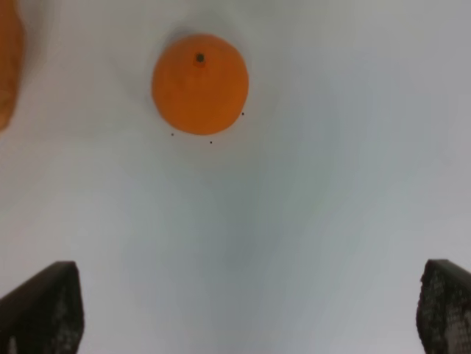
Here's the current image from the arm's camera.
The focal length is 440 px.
Q1. Can I get the width of the orange near [200, 82]?
A) 80 millimeters B) 238 millimeters C) 46 millimeters D) 138 millimeters
A1. A

Q2. camera to the orange near [200, 82] distance pls
A) 332 millimeters B) 688 millimeters
A2. A

